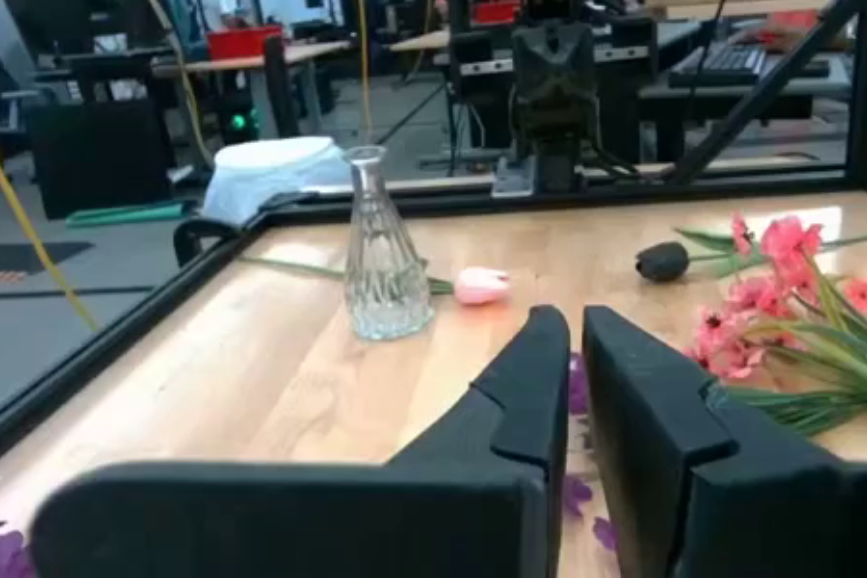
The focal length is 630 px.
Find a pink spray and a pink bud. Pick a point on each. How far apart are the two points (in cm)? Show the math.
Pink spray: pixel (783, 301), depth ≈ 42.5 cm
Pink bud: pixel (482, 286), depth ≈ 52.3 cm
Gap across the image ≈ 21.0 cm
Depth gap = 52.3 - 42.5 = 9.8 cm
Total distance = √(gap across the image² + depth gap²) = √(21.0² + 9.8²) = 23.2 cm
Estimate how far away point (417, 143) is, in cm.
460.5
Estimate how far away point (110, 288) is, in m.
2.855
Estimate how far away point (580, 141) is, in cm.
74.8
